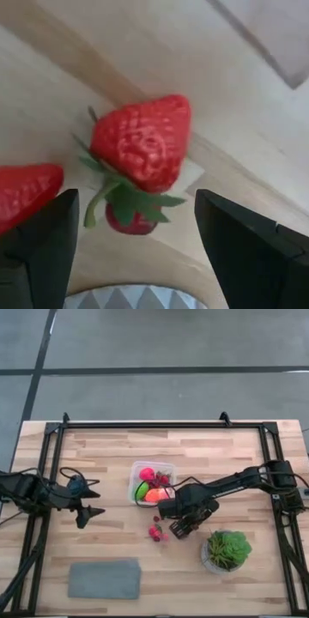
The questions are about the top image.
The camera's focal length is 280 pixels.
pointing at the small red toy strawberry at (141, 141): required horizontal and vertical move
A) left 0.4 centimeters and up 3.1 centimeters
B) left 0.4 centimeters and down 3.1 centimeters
A
